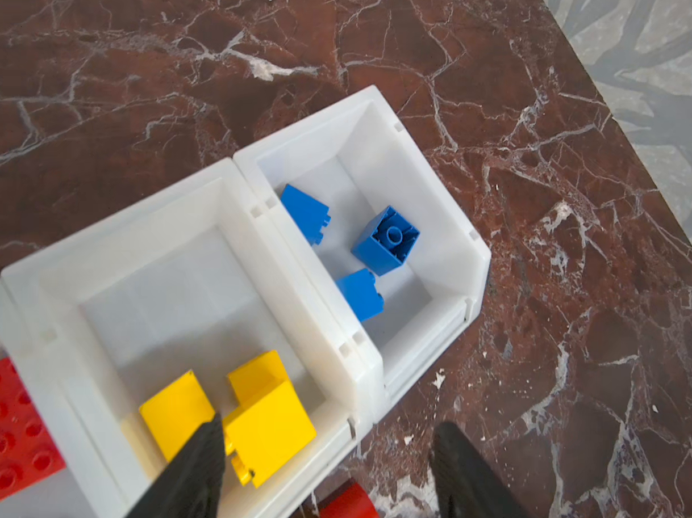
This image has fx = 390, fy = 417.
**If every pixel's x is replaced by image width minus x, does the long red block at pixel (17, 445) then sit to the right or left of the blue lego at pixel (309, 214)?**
Right

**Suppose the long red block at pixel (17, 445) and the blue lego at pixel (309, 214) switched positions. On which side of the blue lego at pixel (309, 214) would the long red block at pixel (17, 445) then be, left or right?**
Right

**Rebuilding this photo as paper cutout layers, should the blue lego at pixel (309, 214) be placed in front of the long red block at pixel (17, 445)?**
No

